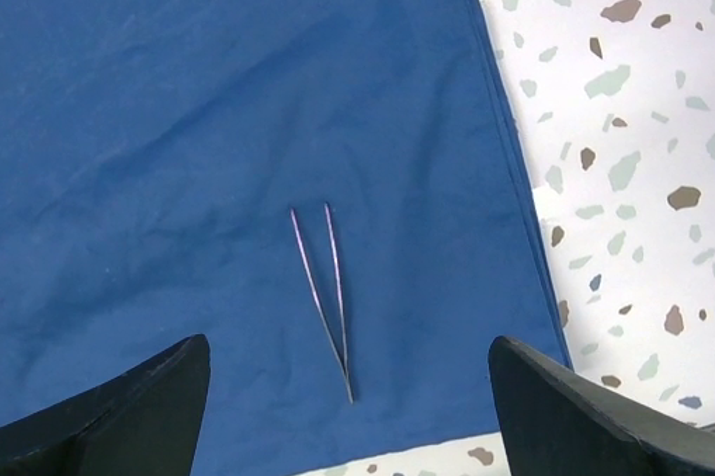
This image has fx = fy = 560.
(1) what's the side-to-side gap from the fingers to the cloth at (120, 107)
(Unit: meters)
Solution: Left 0.133 metres
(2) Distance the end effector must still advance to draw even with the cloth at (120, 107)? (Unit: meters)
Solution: 0.198 metres
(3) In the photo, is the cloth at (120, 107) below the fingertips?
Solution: No
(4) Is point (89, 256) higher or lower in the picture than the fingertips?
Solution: Higher
